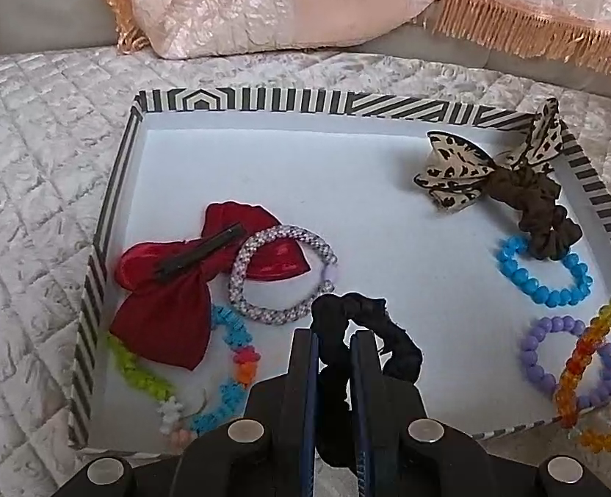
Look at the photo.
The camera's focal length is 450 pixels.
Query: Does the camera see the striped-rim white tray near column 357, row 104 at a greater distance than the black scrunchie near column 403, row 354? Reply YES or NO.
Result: YES
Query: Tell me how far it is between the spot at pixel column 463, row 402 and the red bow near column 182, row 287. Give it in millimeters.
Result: Somewhere around 156 millimeters.
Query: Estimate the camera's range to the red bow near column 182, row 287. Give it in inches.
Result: 8.6 inches or so.
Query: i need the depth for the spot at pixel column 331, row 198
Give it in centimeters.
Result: Around 28.5 centimeters.
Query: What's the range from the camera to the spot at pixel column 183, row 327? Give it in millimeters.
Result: Around 210 millimeters.
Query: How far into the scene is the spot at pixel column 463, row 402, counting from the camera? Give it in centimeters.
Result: Maybe 21.8 centimeters.
